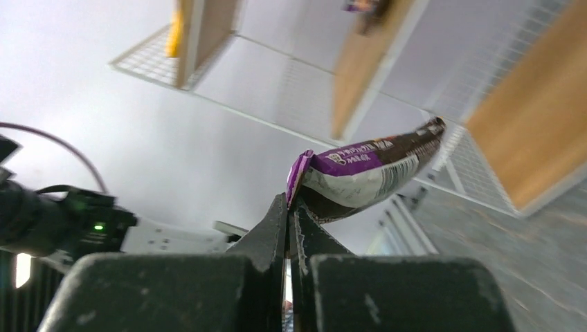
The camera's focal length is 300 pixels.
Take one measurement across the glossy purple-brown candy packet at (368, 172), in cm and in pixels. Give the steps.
Real size ~ 3.1 cm
Endpoints: (360, 142), (376, 202)
Apparent size = sqrt((376 - 360)**2 + (202 - 142)**2) = 62 px
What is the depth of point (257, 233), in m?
0.094
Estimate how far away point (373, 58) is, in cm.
26.6
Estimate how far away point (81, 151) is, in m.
0.592
